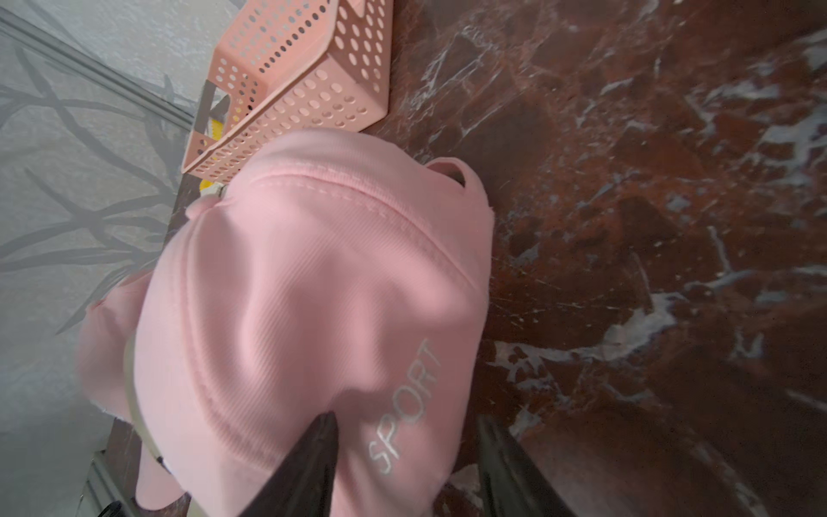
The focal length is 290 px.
Work out how far left or right the pink cap located at x=317, y=302 is from the claw. Answer in m. Return JSON. Use signs: + is right.
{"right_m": -0.030}

Give the lateral move that would center the gripper on the basket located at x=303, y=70. Answer in m. Return JSON. Count right as positive.
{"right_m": -0.081}

What's the forward offset of the pink cap located at x=317, y=302 from the fingertips along the tool axis (m)? Return JSON.
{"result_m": 0.018}

Camera frame question: should the TCP go up or down to point at the pink cap located at x=317, y=302? Return JSON.
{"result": "up"}

Please estimate how far the basket lies ahead of the gripper tips along its pointing axis. Answer in m. Return JSON.
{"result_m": 0.201}

Vertical offset of the basket w.r.t. gripper axis, end-effector frame. Answer in m. Return JSON. Positive means up.
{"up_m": 0.110}

